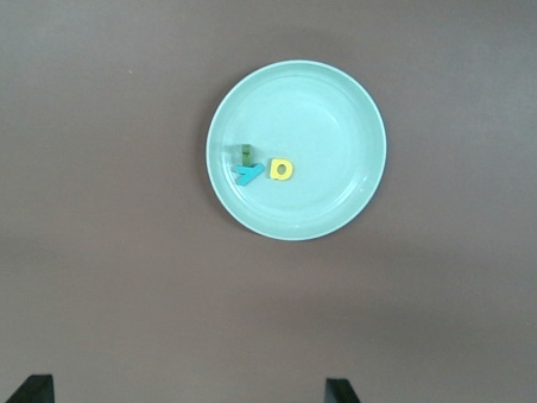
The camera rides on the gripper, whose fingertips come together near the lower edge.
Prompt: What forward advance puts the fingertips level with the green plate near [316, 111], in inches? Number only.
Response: 14.6

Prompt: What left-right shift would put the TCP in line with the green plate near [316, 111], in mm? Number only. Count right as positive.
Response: 118

